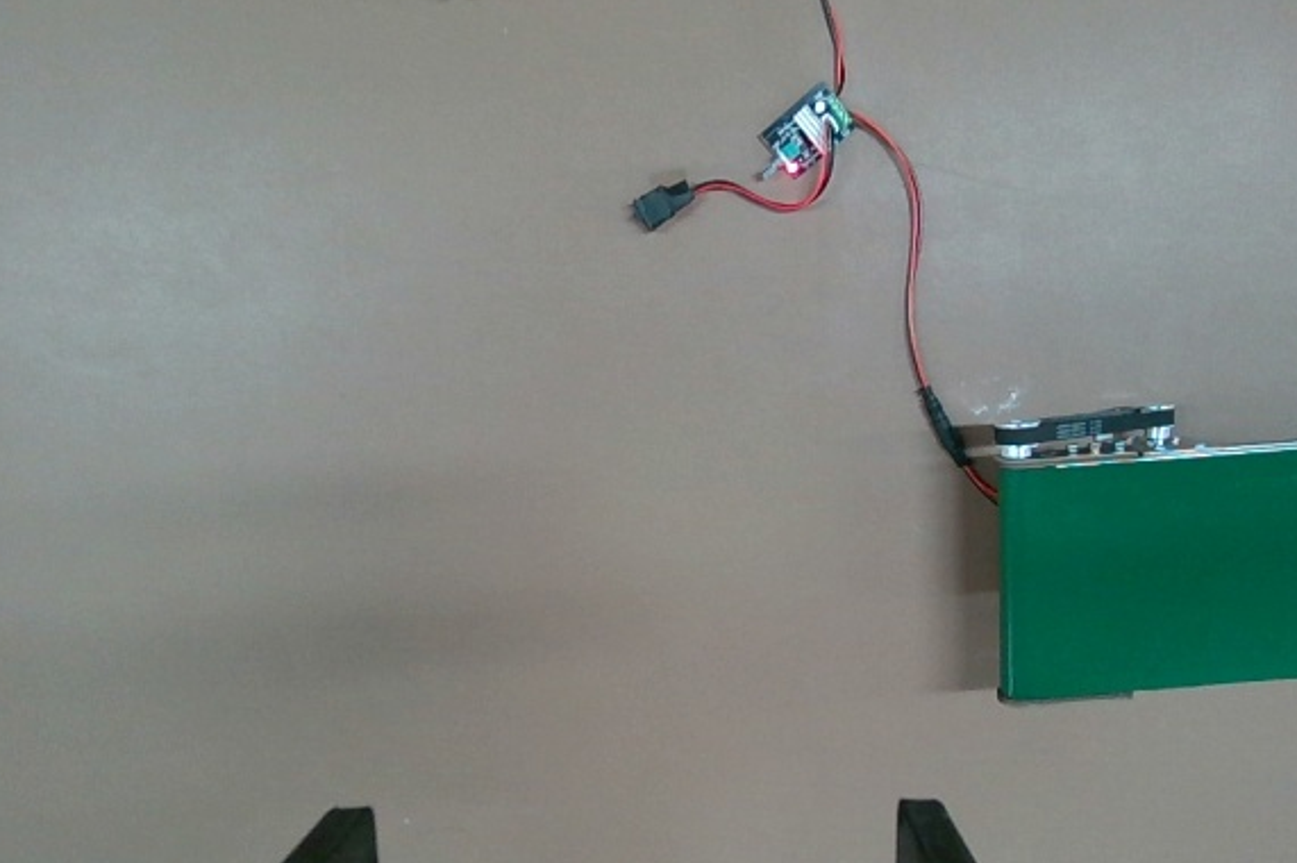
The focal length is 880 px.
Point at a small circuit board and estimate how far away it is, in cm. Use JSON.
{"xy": [814, 123], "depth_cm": 54.2}
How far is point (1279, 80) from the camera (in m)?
0.55
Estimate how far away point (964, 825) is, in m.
0.65
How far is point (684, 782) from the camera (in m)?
0.64
